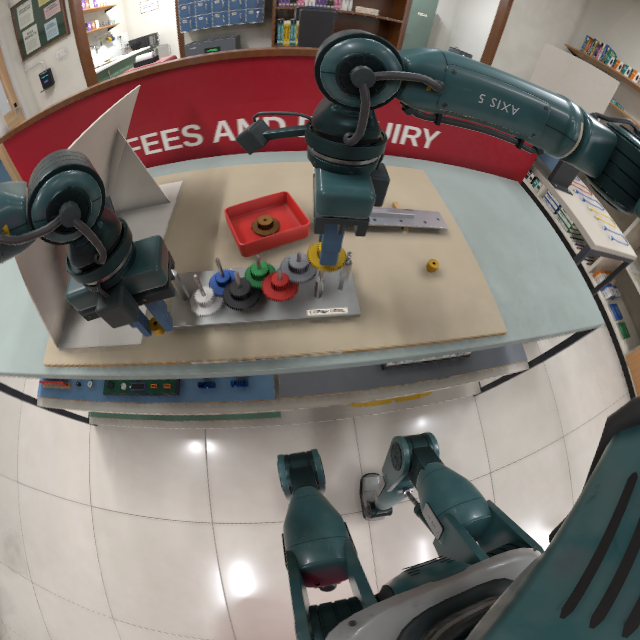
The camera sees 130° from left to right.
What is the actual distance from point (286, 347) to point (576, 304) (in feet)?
2.407

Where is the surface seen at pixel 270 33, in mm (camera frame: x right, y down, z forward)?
(-415, -2404, 1457)

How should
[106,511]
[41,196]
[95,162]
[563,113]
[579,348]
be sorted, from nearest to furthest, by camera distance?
[41,196] < [563,113] < [95,162] < [106,511] < [579,348]

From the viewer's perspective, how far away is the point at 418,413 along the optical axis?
1.114 meters

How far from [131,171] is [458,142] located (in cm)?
90.5

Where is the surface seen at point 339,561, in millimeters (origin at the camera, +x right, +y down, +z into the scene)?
(29, 354, 306)

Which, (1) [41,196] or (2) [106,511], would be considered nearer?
(1) [41,196]

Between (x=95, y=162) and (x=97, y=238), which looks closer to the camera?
(x=97, y=238)

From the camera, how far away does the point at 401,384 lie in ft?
2.442

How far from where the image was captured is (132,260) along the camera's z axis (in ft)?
0.682

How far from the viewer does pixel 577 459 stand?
999 mm

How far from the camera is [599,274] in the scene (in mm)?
1533

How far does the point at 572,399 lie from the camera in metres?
1.178

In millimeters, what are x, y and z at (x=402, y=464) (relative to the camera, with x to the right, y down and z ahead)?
(192, 336, 577)

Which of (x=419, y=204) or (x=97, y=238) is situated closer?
(x=97, y=238)

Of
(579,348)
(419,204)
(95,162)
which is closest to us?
(95,162)

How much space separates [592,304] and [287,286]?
32.73 inches

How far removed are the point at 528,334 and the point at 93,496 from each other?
1.631m

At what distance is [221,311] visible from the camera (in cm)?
39.6

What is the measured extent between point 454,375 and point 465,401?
51.5cm

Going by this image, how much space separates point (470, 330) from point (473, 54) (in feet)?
17.437

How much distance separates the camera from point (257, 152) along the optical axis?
0.696 metres

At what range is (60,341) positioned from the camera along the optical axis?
350 mm
